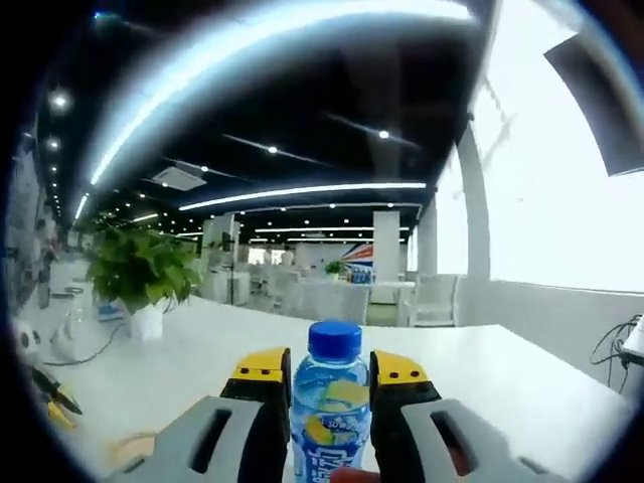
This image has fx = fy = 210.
estimated depth of pixel [208, 123]: 2.20 m.
nearer of pixel [363, 375] and pixel [253, 257]: Pixel [363, 375].
pixel [277, 260] depth estimate: 4.97 m.
point-to-point distance pixel [437, 315]–pixel [251, 168]: 3.55 m.
pixel [437, 315] z distance from camera: 1.83 m.
pixel [235, 300] observed depth: 3.77 m.
